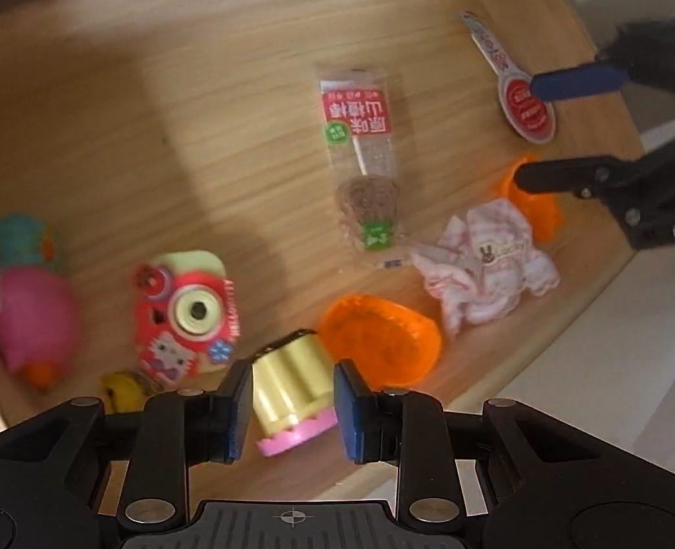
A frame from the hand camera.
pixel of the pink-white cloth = (483, 268)
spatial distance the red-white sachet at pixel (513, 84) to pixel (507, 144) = 4.8 centimeters
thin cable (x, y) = Not in view
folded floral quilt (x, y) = Not found
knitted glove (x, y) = Knitted glove not visible
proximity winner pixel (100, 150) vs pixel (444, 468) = Pixel (444, 468)
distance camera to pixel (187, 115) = 22.5 centimeters
